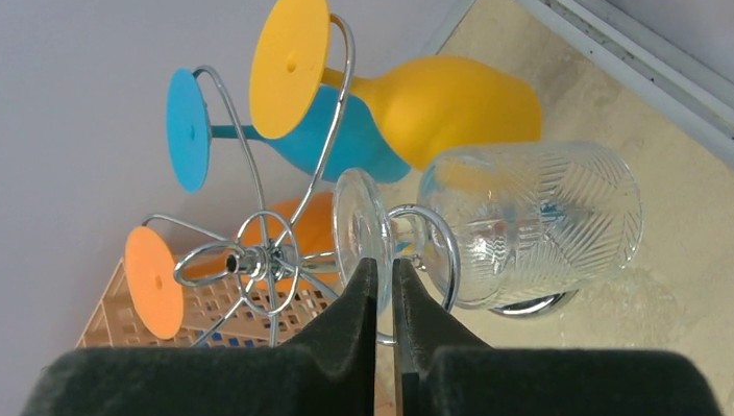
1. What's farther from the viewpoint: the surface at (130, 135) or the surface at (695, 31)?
surface at (130, 135)
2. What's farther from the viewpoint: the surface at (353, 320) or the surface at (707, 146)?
surface at (707, 146)
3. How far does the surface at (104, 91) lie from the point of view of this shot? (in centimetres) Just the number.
41.5
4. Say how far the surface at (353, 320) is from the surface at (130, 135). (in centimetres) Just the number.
44.2
